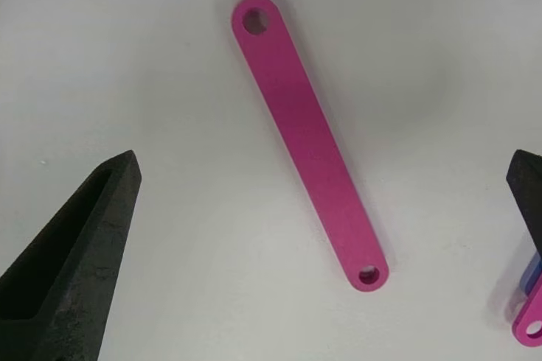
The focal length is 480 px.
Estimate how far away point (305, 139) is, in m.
0.185
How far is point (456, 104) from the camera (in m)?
0.190
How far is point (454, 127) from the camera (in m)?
0.193
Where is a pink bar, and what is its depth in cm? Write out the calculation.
Pixel: (262, 34)
Edge pixels: (290, 153), (331, 134)
Apparent span = √((331 − 290)² + (153 − 134)²) = 45 px
Actual span ≈ 1.7 cm
Distance from the camera = focal length × actual span / apparent span = 480 × 1.7 / 45 = 18.1 cm
